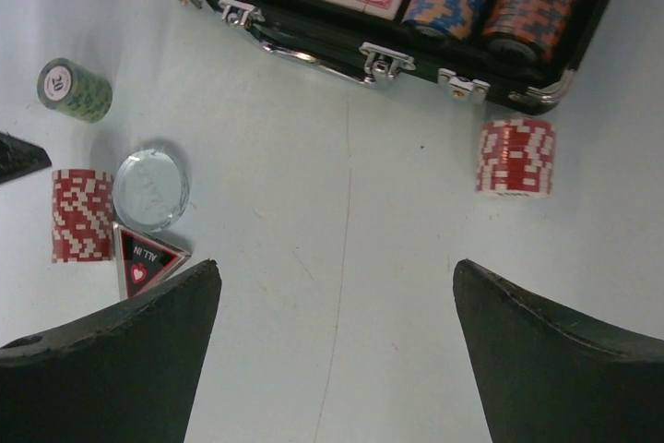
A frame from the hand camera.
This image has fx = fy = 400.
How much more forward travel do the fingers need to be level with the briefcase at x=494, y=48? 12.9 cm
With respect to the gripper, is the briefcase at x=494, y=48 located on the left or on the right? right
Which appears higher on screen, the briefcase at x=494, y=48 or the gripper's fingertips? the briefcase at x=494, y=48
